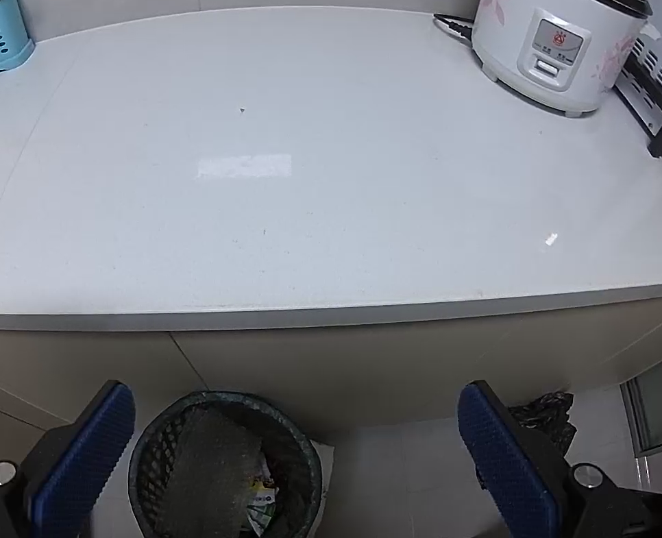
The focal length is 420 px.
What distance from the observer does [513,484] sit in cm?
7.7

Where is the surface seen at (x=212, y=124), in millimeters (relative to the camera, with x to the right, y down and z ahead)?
(-130, -162, 440)

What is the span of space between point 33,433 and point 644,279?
107.0 cm

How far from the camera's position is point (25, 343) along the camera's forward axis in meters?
0.396

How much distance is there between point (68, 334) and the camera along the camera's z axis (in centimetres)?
38.8

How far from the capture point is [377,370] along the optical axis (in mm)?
555

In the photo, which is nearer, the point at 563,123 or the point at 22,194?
the point at 22,194

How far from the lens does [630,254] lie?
397mm

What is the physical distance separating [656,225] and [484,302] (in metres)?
0.307

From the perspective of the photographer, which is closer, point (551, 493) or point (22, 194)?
point (551, 493)

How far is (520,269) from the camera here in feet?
1.219

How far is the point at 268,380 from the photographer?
1.847 ft

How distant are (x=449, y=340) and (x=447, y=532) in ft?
2.670

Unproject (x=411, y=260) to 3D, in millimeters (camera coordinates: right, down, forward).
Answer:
(71, -8, 366)

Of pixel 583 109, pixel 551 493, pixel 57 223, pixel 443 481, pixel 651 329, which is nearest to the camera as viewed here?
pixel 551 493

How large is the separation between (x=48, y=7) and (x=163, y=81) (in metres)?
0.346

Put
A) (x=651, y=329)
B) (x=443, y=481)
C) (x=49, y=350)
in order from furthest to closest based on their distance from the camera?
(x=443, y=481)
(x=651, y=329)
(x=49, y=350)

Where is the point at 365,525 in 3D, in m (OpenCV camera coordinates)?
(0.102, 0.669, 0.961)

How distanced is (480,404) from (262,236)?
29.1 centimetres

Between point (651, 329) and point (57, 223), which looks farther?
point (651, 329)

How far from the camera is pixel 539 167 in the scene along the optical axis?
1.477 feet

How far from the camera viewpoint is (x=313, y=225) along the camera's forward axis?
1.235ft

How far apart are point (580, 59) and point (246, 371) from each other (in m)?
0.587
